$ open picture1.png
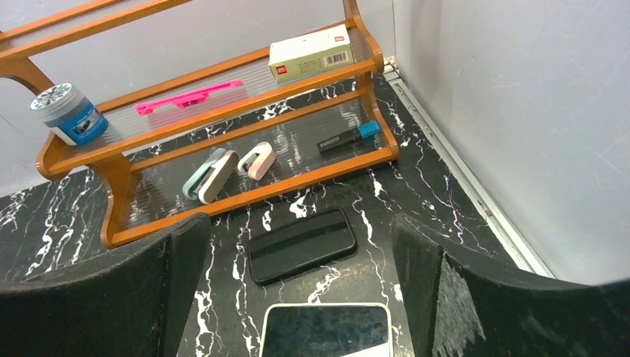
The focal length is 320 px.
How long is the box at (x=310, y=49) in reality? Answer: It comes to about 11.1 cm.
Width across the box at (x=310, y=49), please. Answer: I'd say 5.8 cm.
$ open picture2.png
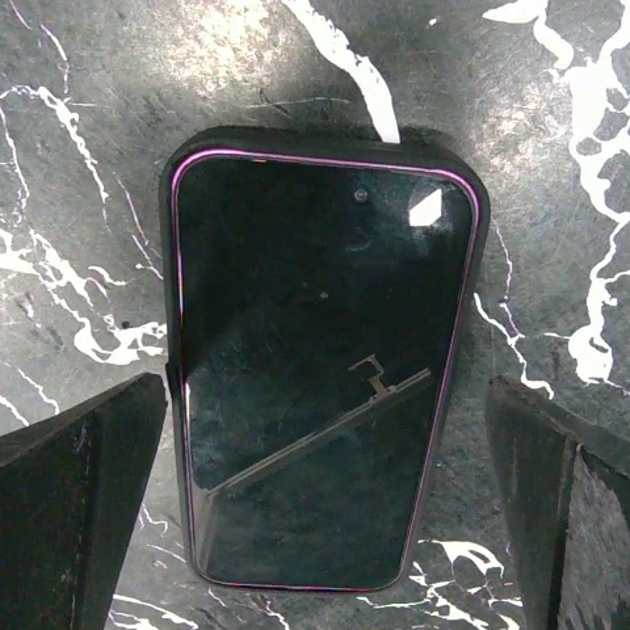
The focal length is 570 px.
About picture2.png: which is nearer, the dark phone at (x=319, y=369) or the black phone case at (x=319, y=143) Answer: Closer: the black phone case
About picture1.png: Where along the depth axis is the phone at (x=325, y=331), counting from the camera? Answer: It's 37.4 cm away.
